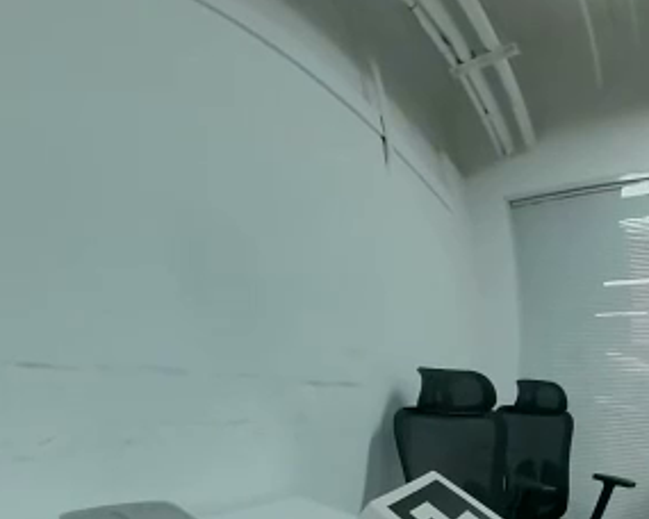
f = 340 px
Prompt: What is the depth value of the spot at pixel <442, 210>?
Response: 230.7 cm

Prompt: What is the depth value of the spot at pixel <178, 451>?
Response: 56.2 cm

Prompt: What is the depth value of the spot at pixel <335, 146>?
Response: 135.7 cm

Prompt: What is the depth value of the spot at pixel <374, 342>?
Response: 128.9 cm

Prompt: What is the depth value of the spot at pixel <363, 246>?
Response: 134.3 cm

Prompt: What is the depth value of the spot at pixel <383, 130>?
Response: 179.0 cm

